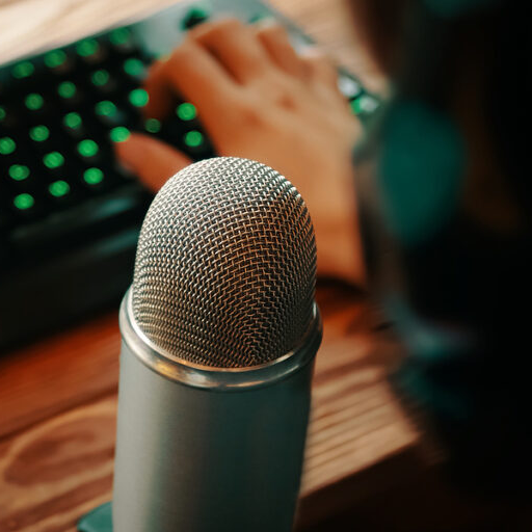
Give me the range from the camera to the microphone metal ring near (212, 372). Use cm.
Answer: 36.8 cm.
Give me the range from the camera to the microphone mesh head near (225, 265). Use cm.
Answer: 35.7 cm.
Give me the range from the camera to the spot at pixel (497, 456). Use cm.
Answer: 50.4 cm.
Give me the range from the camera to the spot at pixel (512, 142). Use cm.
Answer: 47.5 cm.
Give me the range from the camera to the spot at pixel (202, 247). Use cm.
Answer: 35.8 cm.
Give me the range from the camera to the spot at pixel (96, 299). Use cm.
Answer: 52.1 cm.
